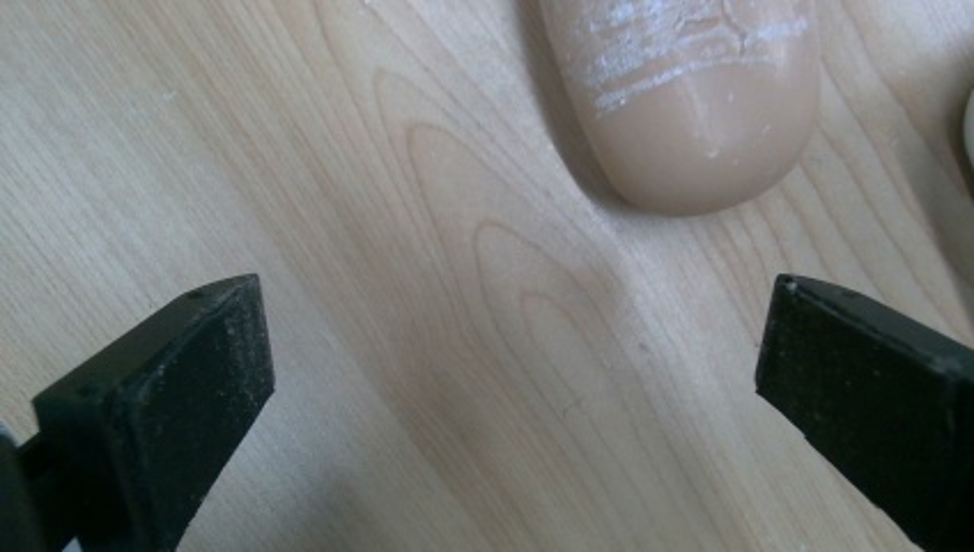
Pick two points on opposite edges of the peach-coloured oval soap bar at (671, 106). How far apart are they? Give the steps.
Actual size: about 5.3 cm
Edge pixels: (575, 106), (816, 106)
Size in the image = 816 - 575 = 241 px
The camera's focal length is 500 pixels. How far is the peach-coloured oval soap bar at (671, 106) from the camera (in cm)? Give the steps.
Depth = focal length * actual size / size in the image = 500 * 5.3 / 241 = 11.0 cm
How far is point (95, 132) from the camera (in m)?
0.120
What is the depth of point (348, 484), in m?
0.130
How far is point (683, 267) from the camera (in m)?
0.133
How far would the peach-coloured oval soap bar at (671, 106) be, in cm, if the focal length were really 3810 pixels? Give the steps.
Depth = focal length * actual size / size in the image = 3810 * 5.3 / 241 = 83.8 cm
